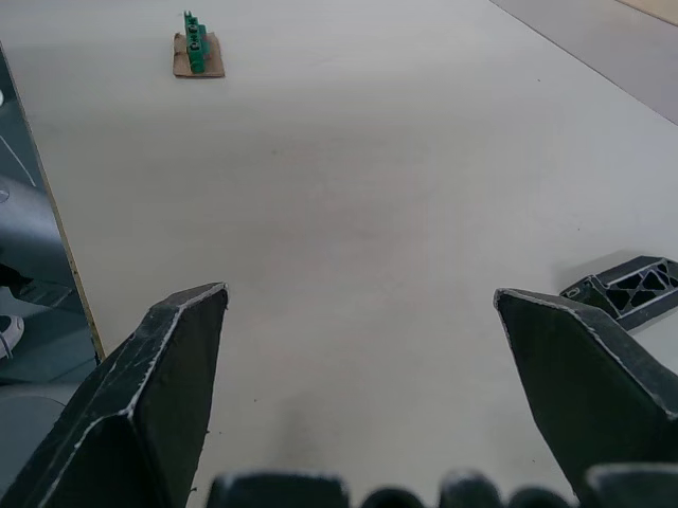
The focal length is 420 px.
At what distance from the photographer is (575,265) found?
20.7 cm

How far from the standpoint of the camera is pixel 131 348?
6.7 cm

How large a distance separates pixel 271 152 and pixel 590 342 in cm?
19.4

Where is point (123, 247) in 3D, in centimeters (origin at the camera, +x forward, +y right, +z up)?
(18.5, -9.7, 0.3)

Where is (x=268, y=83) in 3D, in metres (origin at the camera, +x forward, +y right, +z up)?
(0.270, -0.047, 0.111)

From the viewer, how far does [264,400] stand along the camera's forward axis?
0.153 m

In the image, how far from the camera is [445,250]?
0.668 feet

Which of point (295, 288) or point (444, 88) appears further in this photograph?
point (444, 88)

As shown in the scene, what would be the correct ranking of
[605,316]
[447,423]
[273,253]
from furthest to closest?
[273,253], [447,423], [605,316]

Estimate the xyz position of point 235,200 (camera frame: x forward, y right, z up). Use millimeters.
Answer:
(208, -52, 26)

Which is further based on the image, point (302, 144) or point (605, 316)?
point (302, 144)

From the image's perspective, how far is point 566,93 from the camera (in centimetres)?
30.3

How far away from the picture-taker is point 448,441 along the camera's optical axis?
150 mm

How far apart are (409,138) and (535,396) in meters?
0.192

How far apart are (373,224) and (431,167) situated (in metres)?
0.058

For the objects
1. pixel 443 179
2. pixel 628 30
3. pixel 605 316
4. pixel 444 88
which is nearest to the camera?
pixel 605 316

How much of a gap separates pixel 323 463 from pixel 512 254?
5.20 inches

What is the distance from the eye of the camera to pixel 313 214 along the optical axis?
20.8cm

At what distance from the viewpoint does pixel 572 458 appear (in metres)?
0.076

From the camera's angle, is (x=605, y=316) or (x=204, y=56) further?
(x=204, y=56)

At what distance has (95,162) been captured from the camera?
213mm

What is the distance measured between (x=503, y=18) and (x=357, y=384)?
36.1 centimetres

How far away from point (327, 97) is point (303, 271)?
13.5 centimetres
